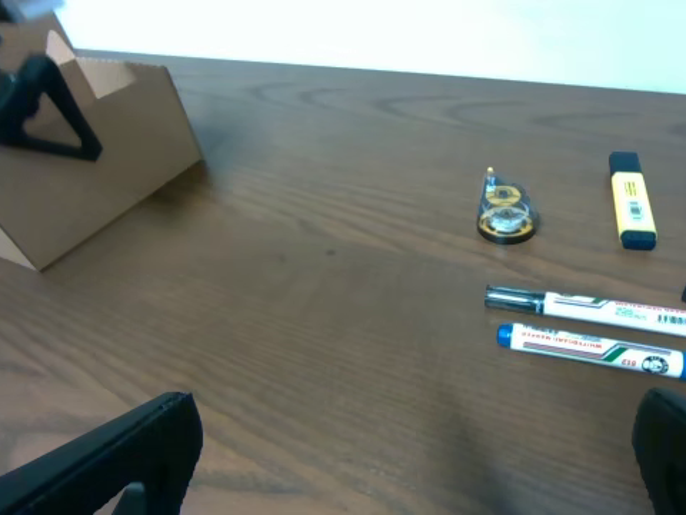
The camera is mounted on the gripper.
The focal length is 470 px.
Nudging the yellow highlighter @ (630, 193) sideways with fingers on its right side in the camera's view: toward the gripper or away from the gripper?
toward the gripper
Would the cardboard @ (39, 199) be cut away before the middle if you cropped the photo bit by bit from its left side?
yes
